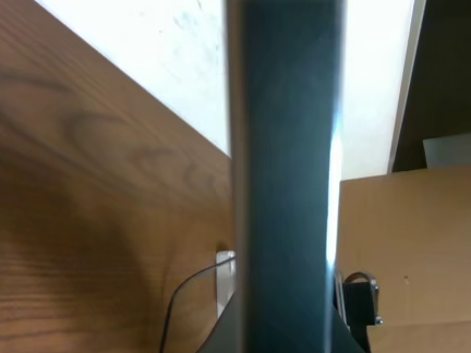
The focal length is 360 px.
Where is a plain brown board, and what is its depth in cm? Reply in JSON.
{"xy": [454, 231], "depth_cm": 97.3}
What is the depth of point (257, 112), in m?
0.05
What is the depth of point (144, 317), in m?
0.42
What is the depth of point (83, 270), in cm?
34.2
